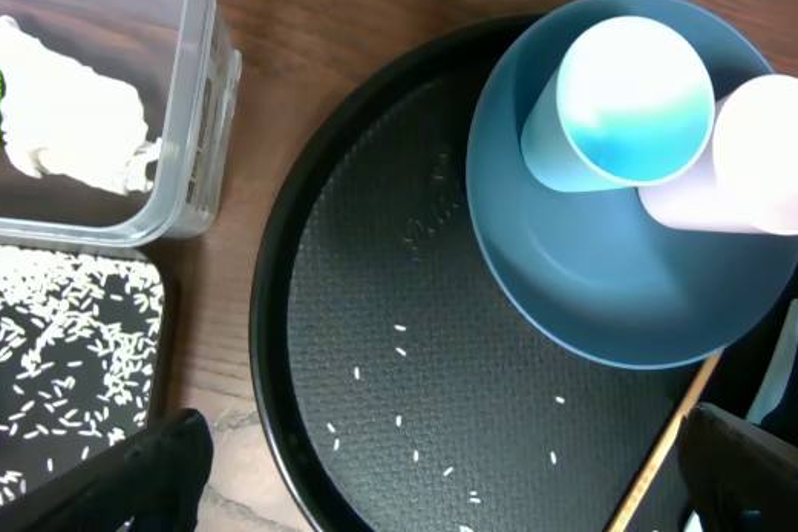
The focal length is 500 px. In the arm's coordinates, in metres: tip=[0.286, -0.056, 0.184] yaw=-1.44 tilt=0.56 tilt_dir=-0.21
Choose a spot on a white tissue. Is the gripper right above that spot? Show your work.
White tissue: at (68, 109)
Where the gripper would land: (377, 338)
Offset right in the picture ≈ -0.149 m
Offset up in the picture ≈ 0.111 m
Picture right, in the arm's axes = (cos(yaw), sin(yaw)) = (cos(-1.44), sin(-1.44)) = (0.130, -0.991)
Picture up, in the arm's axes = (-sin(yaw), cos(yaw)) = (0.991, 0.130)
Move = offset right × picture right + offset up × picture up = -0.149 × (0.130, -0.991) + 0.111 × (0.991, 0.130) = (0.091, 0.162) m
New position = tip + move = (0.286, -0.056) + (0.091, 0.162) = (0.377, 0.106) m
Distance to move = √(0.091² + 0.162²) = 0.186 m
Lined up (within 0.02 m)? 0.186 ≥ 0.02, so no
